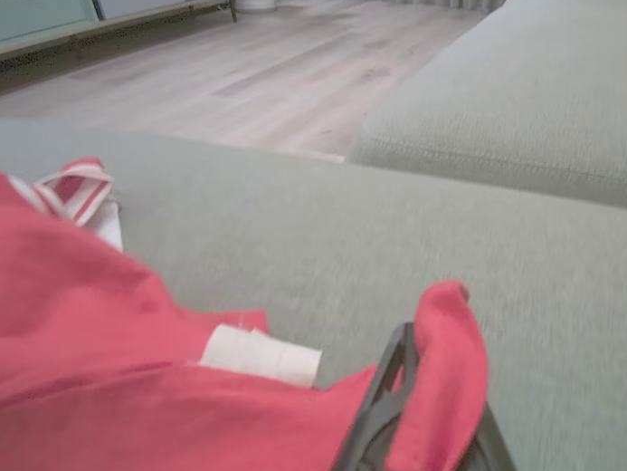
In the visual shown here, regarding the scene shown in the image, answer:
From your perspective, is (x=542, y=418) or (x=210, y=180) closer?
(x=542, y=418)

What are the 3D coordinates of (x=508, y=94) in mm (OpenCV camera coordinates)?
(240, -178, 544)

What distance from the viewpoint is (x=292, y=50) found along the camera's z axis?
7.720ft

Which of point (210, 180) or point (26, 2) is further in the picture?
point (26, 2)

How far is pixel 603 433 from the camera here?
145 millimetres

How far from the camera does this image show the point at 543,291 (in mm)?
216

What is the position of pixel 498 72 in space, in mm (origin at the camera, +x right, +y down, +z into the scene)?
(255, -229, 611)

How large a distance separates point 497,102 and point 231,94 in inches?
56.91

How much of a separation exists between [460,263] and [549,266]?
0.05 m

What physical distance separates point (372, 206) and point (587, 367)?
176mm

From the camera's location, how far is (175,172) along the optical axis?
15.08 inches

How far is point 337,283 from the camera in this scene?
0.24m

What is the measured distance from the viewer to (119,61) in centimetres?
234.8

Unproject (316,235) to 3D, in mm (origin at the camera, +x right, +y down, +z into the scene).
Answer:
(2, 1, 281)

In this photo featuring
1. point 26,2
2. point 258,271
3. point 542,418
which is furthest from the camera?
point 26,2

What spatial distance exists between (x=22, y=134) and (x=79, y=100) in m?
1.55

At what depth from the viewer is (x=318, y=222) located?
29.4 centimetres

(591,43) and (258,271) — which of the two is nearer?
(258,271)

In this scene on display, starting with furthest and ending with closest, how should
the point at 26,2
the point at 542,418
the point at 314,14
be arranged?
1. the point at 314,14
2. the point at 26,2
3. the point at 542,418

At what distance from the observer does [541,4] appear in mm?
1109

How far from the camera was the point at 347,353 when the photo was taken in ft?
0.64

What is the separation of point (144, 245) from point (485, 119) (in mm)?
392

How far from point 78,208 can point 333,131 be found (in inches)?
48.02
